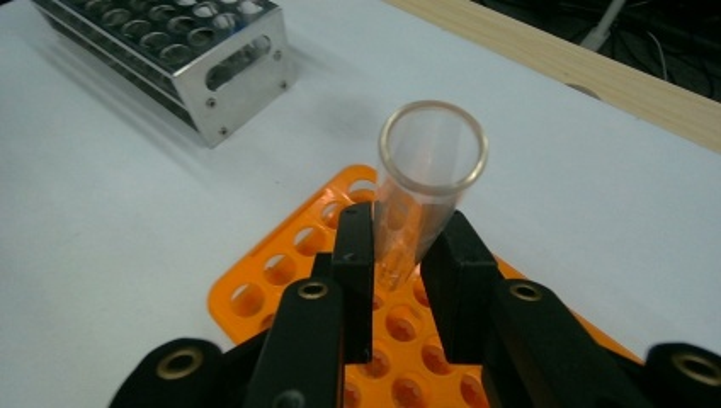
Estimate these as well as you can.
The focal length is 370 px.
Looking through the camera, the point at (582, 53) is about 39.5 cm away.
The segment joining the point at (295, 206) and the orange rack @ (255, 288) has a length of 9.1 cm.
The camera is separated from the orange rack @ (255, 288) by 19.3 cm.
Compared with the point at (420, 371), the point at (553, 184) is farther from the lens by 11.0 cm.
